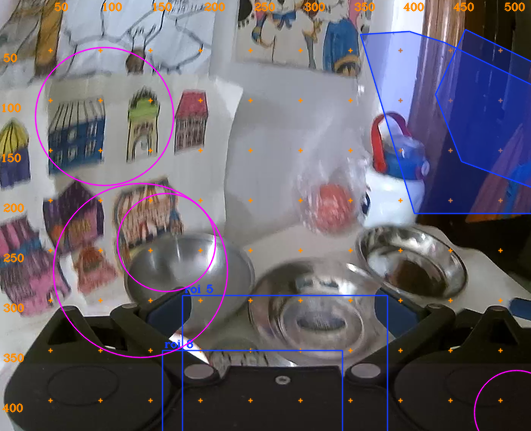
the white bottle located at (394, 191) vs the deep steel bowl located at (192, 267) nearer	The deep steel bowl
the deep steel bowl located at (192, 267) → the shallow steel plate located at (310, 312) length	13.5 cm
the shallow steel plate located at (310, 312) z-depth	29.2 cm
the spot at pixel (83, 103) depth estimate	19.0 cm
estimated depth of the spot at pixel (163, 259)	27.8 cm
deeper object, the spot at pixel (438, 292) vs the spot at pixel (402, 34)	The spot at pixel (402, 34)
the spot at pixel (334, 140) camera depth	42.2 cm
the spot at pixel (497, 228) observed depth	79.4 cm
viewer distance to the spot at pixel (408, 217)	41.6 cm
